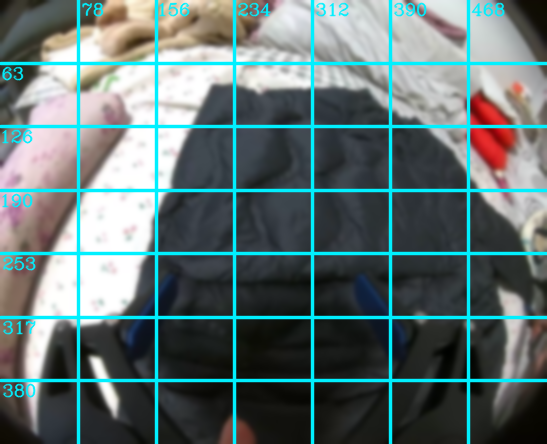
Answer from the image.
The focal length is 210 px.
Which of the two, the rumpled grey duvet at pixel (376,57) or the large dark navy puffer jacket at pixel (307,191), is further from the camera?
rumpled grey duvet
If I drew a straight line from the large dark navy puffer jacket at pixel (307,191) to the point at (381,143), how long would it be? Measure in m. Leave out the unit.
0.175
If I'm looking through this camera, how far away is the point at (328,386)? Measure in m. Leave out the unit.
0.110
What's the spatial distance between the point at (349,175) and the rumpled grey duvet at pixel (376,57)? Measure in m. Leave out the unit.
0.461
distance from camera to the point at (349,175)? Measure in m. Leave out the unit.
0.202
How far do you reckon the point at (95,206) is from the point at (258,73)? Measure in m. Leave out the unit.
0.291
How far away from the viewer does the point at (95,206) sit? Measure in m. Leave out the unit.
0.180
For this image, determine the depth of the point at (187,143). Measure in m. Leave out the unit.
0.181
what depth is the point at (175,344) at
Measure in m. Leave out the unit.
0.117
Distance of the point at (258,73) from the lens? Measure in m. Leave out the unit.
0.269
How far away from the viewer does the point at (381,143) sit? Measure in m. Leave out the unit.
0.258
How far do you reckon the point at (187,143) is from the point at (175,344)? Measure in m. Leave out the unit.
0.170
